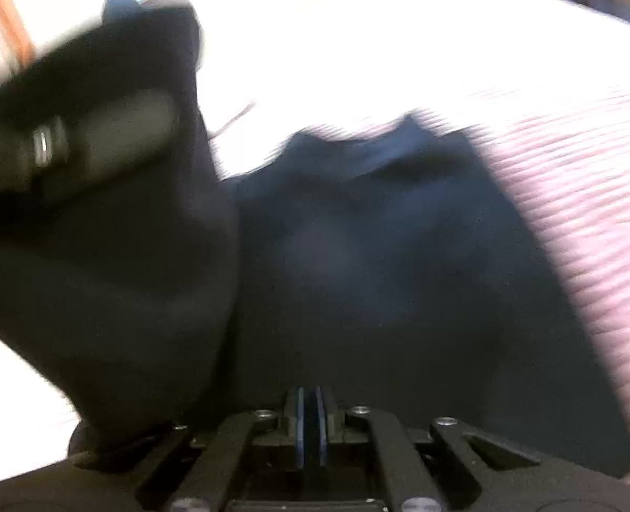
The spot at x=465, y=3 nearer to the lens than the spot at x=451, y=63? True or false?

False

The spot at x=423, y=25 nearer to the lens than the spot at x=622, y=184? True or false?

False

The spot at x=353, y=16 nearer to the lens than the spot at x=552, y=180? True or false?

False

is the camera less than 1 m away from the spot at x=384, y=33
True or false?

True

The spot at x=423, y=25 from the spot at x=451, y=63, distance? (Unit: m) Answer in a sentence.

Measured point to point, the spot at x=423, y=25 and the spot at x=451, y=63 are 0.243 m apart.

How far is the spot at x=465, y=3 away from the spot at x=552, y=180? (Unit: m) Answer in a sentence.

The distance separating the spot at x=465, y=3 and the spot at x=552, y=180 is roughly 0.674 m.

